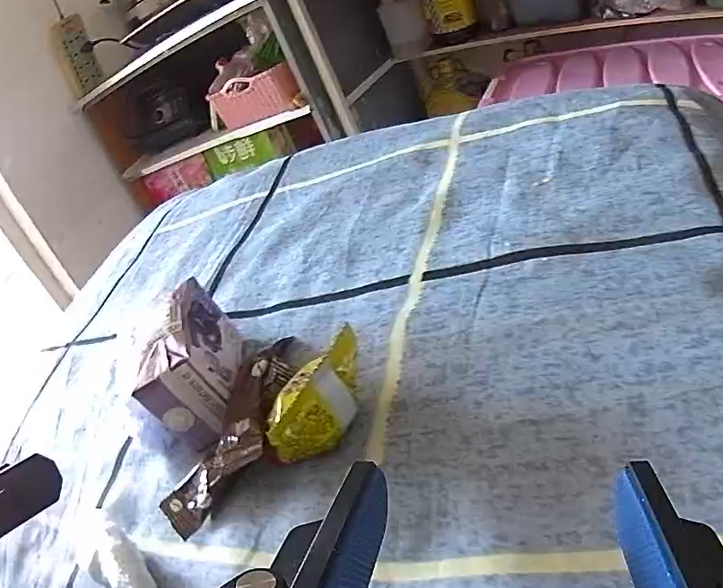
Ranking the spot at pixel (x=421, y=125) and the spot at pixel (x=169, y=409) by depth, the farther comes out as the spot at pixel (x=421, y=125).
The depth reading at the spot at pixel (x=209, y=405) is 0.247 m.
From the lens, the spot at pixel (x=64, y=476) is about 0.303 m away.
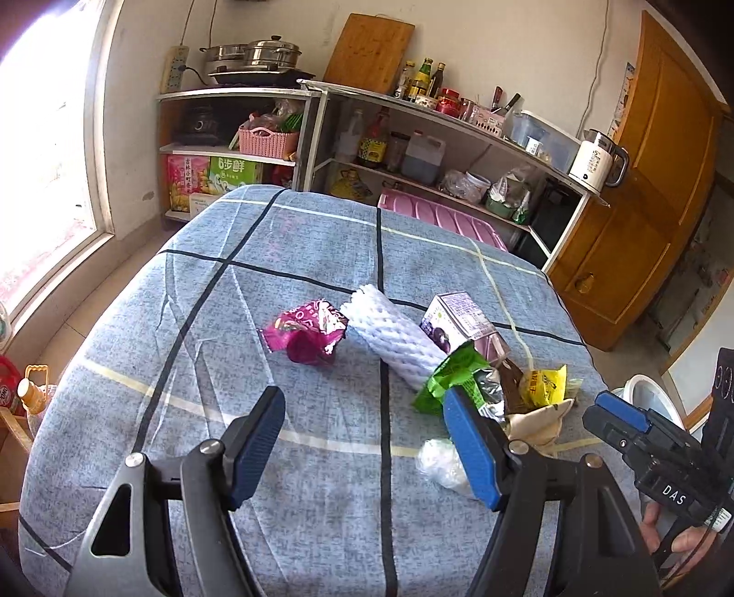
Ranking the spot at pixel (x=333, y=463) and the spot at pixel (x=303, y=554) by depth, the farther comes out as the spot at pixel (x=333, y=463).
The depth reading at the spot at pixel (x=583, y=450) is 0.195 m.
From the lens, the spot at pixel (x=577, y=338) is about 0.334 m away.
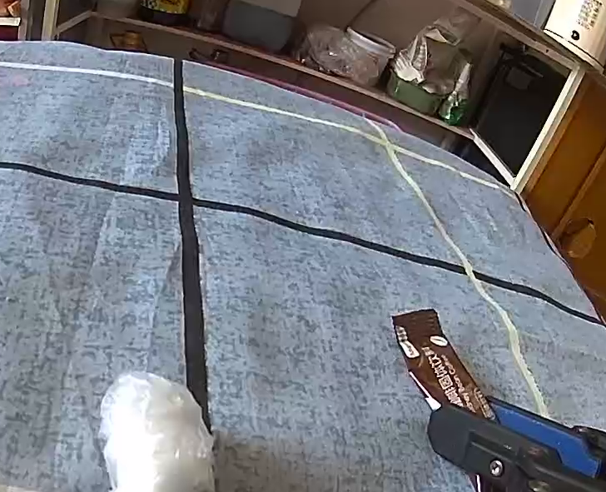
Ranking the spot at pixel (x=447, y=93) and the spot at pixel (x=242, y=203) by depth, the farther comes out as the spot at pixel (x=447, y=93).
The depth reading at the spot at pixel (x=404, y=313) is 0.227 m.
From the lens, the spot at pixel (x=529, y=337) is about 0.260 m away.
